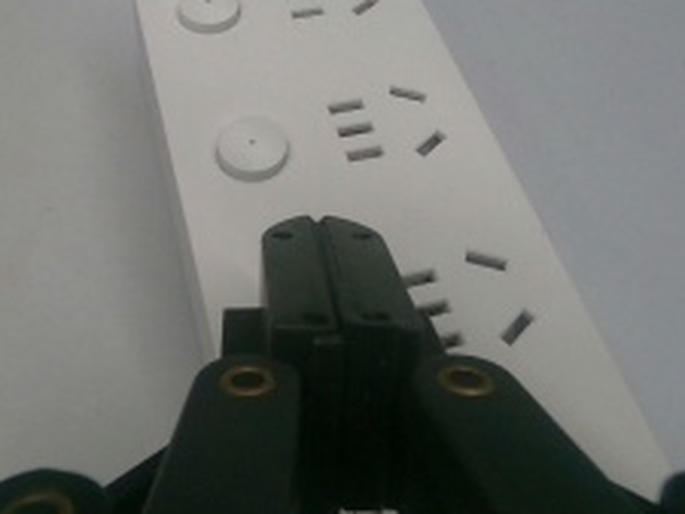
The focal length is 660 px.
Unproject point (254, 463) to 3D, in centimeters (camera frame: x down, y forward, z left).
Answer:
(1.9, 5.9, 0.8)

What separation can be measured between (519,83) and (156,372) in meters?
0.130

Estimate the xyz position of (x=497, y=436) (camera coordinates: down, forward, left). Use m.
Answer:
(0.017, 0.065, -0.014)

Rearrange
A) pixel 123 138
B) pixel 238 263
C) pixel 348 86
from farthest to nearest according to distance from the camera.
pixel 123 138
pixel 348 86
pixel 238 263

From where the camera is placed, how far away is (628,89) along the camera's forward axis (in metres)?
0.202

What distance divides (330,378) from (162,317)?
3.22 inches

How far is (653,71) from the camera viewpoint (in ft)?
0.681

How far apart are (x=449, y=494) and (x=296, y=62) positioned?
106mm

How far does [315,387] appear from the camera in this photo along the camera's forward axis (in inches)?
2.94

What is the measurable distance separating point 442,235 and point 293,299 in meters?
0.057

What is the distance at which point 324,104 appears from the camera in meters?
0.141

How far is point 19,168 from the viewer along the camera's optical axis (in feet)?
0.518

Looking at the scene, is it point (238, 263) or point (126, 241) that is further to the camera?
point (126, 241)

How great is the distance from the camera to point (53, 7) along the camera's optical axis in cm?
18.5

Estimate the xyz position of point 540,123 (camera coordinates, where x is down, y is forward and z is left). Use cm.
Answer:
(-3.7, 19.1, -5.4)

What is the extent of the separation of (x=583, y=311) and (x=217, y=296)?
66 millimetres

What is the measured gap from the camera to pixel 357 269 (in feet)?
0.278

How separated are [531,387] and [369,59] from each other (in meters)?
0.078

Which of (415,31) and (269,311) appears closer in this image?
(269,311)

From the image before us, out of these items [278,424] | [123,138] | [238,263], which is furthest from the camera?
[123,138]

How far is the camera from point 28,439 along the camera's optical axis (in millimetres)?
129

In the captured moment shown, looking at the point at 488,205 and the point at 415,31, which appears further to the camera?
the point at 415,31

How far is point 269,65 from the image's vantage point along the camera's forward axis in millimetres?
144
